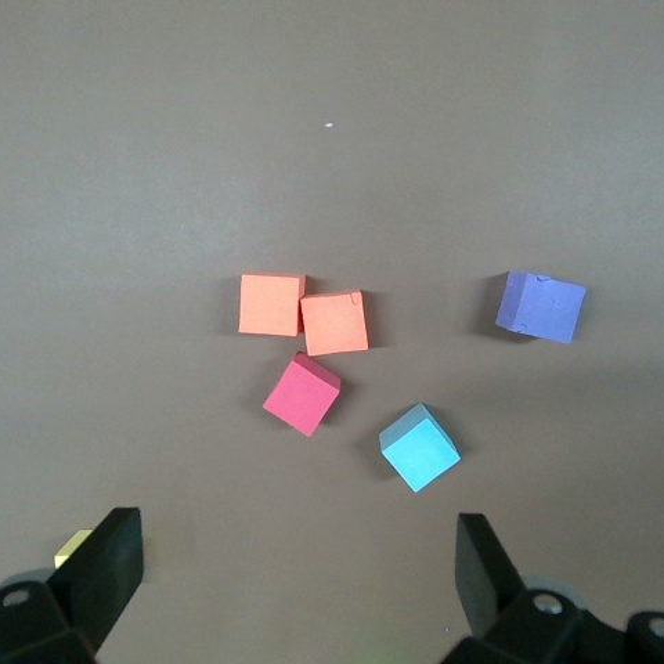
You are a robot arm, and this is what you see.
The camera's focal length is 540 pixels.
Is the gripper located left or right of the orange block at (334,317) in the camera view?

left

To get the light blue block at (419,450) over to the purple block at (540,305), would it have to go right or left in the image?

right

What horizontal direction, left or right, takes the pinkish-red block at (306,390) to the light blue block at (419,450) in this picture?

right

